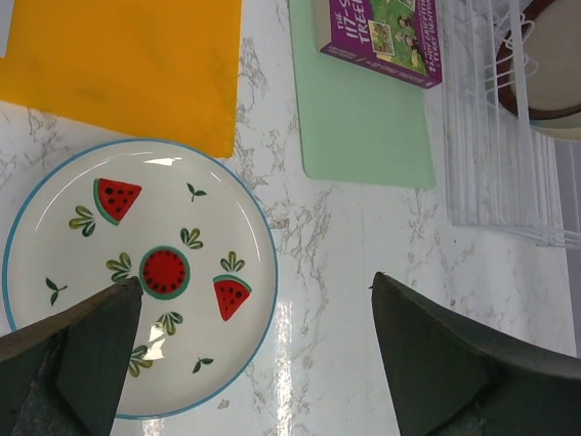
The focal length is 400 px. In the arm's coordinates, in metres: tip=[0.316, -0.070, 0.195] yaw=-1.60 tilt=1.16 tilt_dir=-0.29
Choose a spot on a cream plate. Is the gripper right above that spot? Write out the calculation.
Cream plate: at (152, 210)
Where the gripper would land: (132, 303)
Gap right in the image ≈ 0.008 m
Gap up in the image ≈ 0.072 m
Image right, in the arm's axes = (cos(yaw), sin(yaw)) = (cos(-1.60), sin(-1.60)) = (-0.029, -1.000)
Image up, in the arm's axes = (-sin(yaw), cos(yaw)) = (1.000, -0.029)
Move = gap right · image right + gap up · image up = 0.008 · (-0.029, -1.000) + 0.072 · (1.000, -0.029) = (0.072, -0.010) m
Goal = tip + move = (0.316, -0.070) + (0.072, -0.010) = (0.388, -0.080) m
Length of the move = √(0.072² + (-0.010)²) = 0.073 m
Lined up (within 0.02 m)? 0.073 ≥ 0.02, so no
